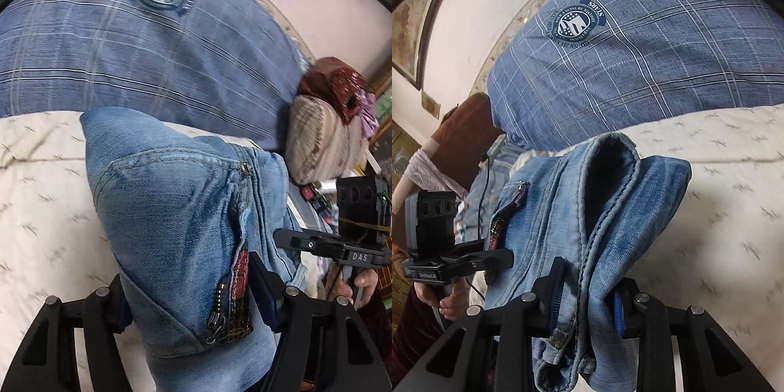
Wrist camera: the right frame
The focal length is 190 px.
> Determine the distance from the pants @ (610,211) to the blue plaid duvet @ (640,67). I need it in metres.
0.332 m
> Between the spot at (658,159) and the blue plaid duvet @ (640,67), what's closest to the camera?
the spot at (658,159)
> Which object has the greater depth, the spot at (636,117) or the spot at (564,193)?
the spot at (636,117)
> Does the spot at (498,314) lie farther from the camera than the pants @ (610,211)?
no
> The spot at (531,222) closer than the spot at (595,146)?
no
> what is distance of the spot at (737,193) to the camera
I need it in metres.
0.164 m
